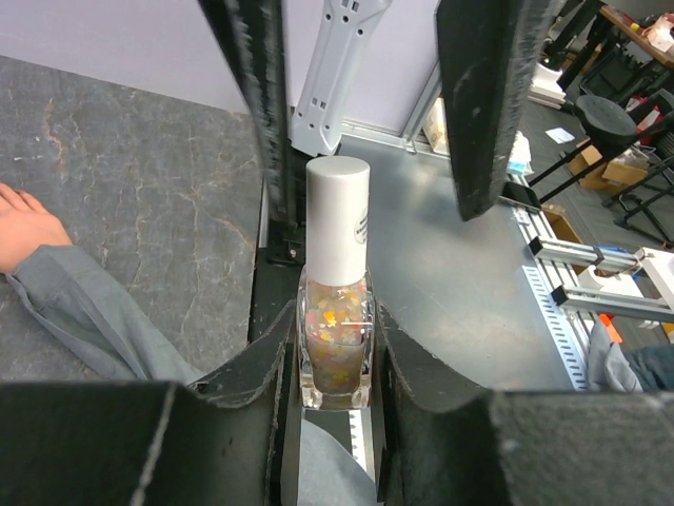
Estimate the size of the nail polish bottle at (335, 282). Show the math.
Actual size: about 6.8 cm
Opposite edges: (335, 156), (335, 409)
Size in pixels = 409 - 156 = 253 px
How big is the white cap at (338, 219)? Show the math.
Actual size: about 3.3 cm
Opposite edges: (338, 156), (338, 286)
Size in pixels = 286 - 156 = 130 px
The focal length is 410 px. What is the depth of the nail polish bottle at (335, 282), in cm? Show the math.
Distance from the camera = focal length * actual size / size in pixels = 410 * 6.8 / 253 = 11.0 cm
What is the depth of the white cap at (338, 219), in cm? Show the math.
Distance from the camera = focal length * actual size / size in pixels = 410 * 3.3 / 130 = 10.4 cm
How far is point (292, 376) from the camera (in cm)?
11.0
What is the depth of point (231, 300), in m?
0.51
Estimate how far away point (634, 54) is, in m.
3.19
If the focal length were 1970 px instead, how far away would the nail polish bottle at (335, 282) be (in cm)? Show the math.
Distance from the camera = focal length * actual size / size in pixels = 1970 * 6.8 / 253 = 52.9 cm
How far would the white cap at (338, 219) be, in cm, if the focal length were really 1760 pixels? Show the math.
Distance from the camera = focal length * actual size / size in pixels = 1760 * 3.3 / 130 = 44.7 cm
